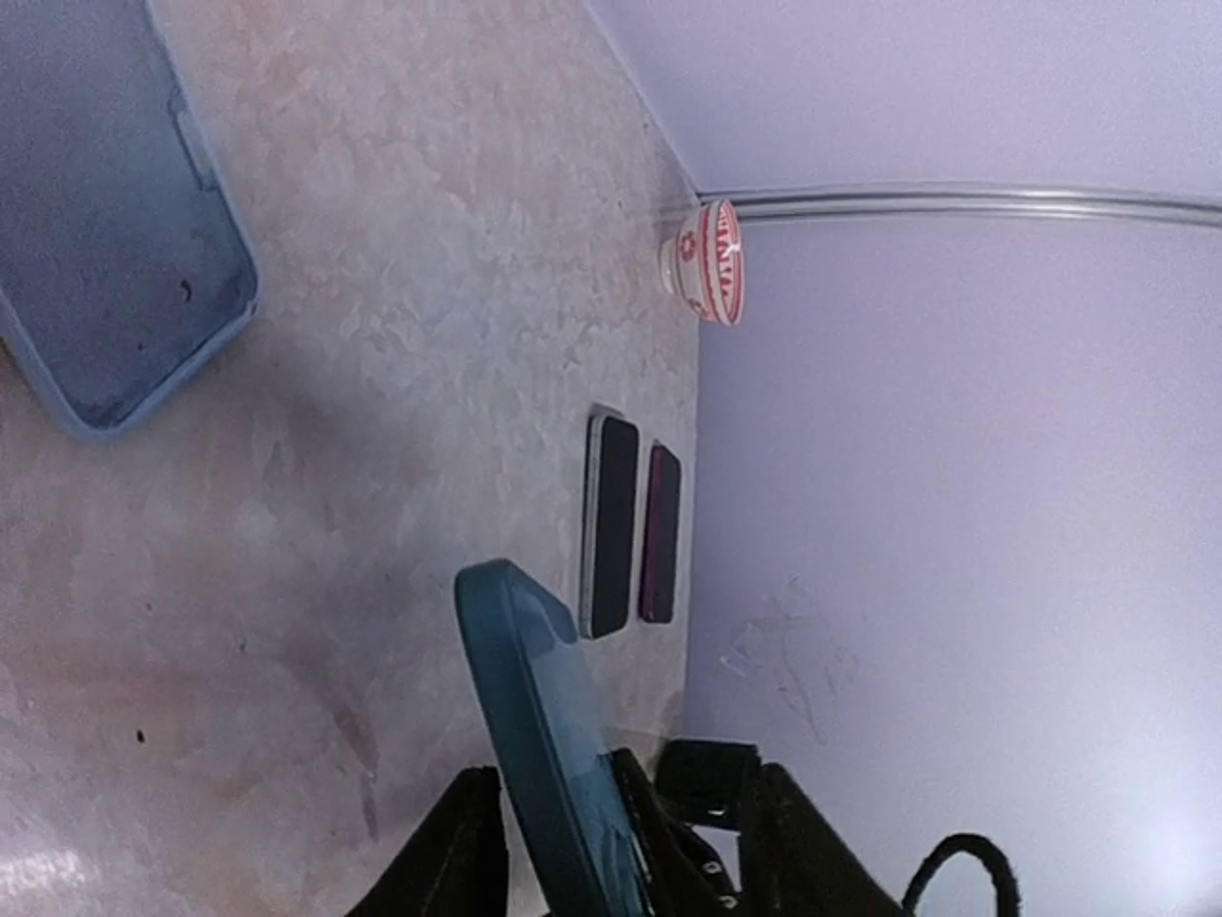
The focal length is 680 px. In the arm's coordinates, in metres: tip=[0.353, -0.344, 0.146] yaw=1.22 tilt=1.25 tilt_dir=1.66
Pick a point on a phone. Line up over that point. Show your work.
Phone: at (613, 447)
Spot straight below the gripper: (129, 655)
Gap right in the image: about 0.337 m
Gap up in the image: about 0.045 m
Image right, in the arm's axes = (cos(yaw), sin(yaw)) = (cos(1.22), sin(1.22)) = (0.344, 0.939)
Image up, in the arm's axes = (-sin(yaw), cos(yaw)) = (-0.939, 0.344)
Move = gap right * image right + gap up * image up = 0.337 * (0.344, 0.939) + 0.045 * (-0.939, 0.344) = (0.074, 0.332) m
New position = tip + move = (0.353, -0.344) + (0.074, 0.332) = (0.427, -0.012) m
Distance to move = sqrt(0.074^2 + 0.332^2) = 0.340 m
Lined up before the move (within 0.02 m)? 0.340 >= 0.02, so no
